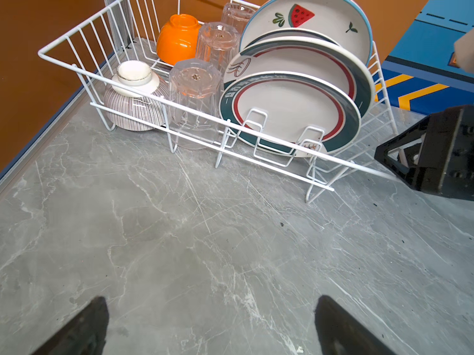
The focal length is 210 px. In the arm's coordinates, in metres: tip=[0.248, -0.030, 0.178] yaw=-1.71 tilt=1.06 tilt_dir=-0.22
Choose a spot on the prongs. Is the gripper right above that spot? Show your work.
Prongs: at (257, 121)
Where the gripper would land: (188, 328)
Gap right in the image ≈ 0.084 m
Gap up in the image ≈ 0.240 m
Image right, in the arm's axes = (cos(yaw), sin(yaw)) = (cos(-1.71), sin(-1.71)) = (-0.139, -0.990)
Image up, in the arm's axes = (-sin(yaw), cos(yaw)) = (0.990, -0.139)
Move = gap right × image right + gap up × image up = 0.084 × (-0.139, -0.990) + 0.240 × (0.990, -0.139) = (0.226, -0.117) m
New position = tip + move = (0.248, -0.030) + (0.226, -0.117) = (0.474, -0.147) m
Distance to move = √(0.226² + (-0.117)²) = 0.254 m
Lined up (within 0.02 m)? 0.254 ≥ 0.02, so no
